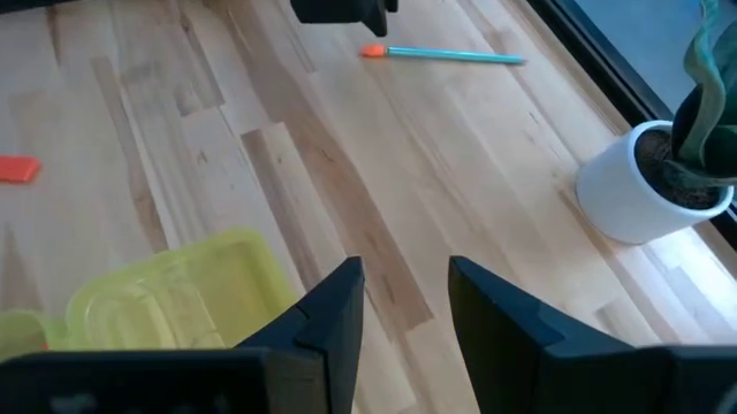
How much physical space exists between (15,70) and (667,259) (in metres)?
0.671

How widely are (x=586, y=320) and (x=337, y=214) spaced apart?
0.245 metres

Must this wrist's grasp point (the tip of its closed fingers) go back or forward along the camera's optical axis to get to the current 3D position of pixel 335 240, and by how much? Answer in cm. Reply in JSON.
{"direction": "forward", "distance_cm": 22.5}

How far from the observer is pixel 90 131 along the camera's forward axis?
34.5 centimetres

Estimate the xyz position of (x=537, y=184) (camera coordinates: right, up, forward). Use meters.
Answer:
(0.167, 0.025, 0.389)

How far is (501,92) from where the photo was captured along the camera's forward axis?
1.420 ft

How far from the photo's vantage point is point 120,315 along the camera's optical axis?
283mm

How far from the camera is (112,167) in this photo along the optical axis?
1.095ft

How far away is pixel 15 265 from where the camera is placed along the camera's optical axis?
0.291 metres

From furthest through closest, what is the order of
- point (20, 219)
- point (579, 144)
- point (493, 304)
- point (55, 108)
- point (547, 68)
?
point (547, 68)
point (579, 144)
point (55, 108)
point (20, 219)
point (493, 304)

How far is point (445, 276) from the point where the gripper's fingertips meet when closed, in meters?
0.235

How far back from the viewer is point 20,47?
372 millimetres

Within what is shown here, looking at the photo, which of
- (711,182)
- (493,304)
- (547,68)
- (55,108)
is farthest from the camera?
(547,68)

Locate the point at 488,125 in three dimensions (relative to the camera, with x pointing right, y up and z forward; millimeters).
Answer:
(123, 91, 411)

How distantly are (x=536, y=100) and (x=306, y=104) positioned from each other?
263mm

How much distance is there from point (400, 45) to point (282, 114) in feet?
0.553

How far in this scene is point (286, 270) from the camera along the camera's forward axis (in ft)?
1.041

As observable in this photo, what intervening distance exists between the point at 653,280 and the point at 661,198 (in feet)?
0.327

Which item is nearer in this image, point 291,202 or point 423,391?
point 423,391

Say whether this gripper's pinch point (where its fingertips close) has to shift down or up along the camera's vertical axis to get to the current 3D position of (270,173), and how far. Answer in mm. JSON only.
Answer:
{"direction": "up", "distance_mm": 52}

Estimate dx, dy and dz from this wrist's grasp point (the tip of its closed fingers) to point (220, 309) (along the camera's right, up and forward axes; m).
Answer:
(-0.135, -0.062, 0.188)

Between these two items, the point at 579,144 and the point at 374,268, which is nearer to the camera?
the point at 374,268

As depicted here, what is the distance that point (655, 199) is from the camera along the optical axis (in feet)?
1.023

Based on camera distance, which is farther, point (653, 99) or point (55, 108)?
point (653, 99)

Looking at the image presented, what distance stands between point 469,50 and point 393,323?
0.336 meters

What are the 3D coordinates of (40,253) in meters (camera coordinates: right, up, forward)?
(-0.269, -0.036, 0.296)

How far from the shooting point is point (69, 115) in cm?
34.9
